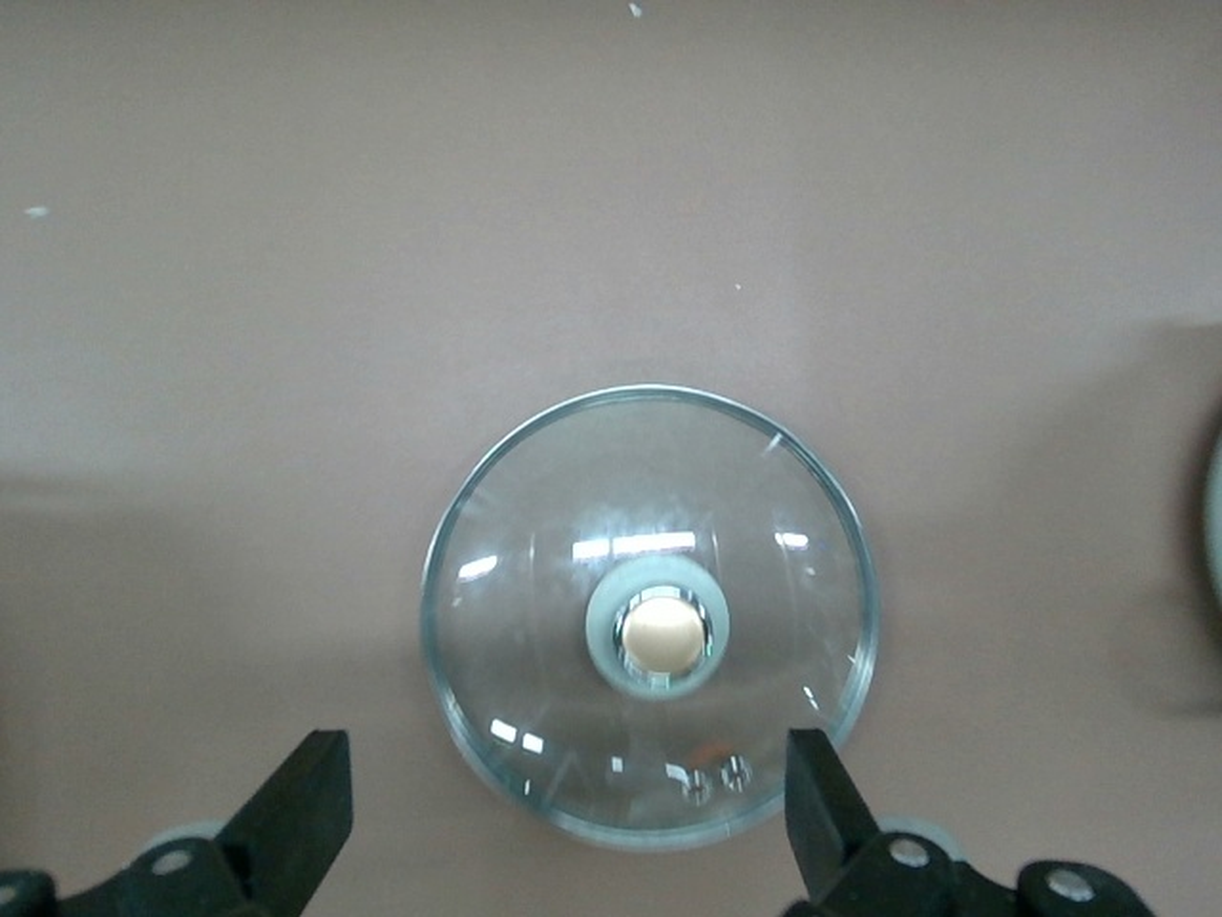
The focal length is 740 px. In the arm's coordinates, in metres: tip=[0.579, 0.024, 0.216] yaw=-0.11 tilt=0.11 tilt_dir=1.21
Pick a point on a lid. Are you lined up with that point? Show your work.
Lid: at (650, 612)
Spot straight below the gripper: (587, 591)
Error right in the image ≈ 0.029 m
Error up in the image ≈ -0.002 m
Image right, in the arm's axes = (cos(yaw), sin(yaw)) = (cos(-0.11), sin(-0.11)) = (0.994, -0.110)
Image up, in the arm's axes = (-sin(yaw), cos(yaw)) = (0.110, 0.994)
Move = error right · image right + error up · image up = 0.029 · (0.994, -0.110) + (-0.002) · (0.110, 0.994) = (0.029, -0.005) m
Target = tip + move = (0.579, 0.024) + (0.029, -0.005) = (0.608, 0.019) m
Distance to move = √(0.029² + (-0.005)²) = 0.029 m
Lined up (within 0.02 m)? 0.029 ≥ 0.02, so no
